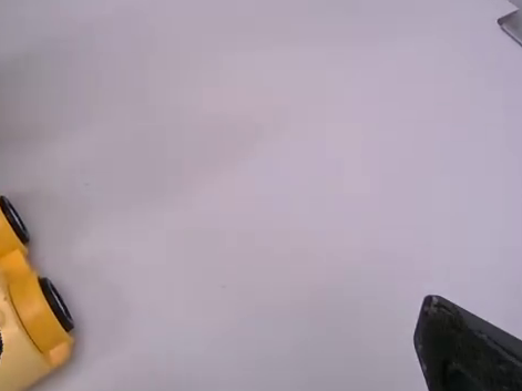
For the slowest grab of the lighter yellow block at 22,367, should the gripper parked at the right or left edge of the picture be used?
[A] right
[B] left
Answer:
A
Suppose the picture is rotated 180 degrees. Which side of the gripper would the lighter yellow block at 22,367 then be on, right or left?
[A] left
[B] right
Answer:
B
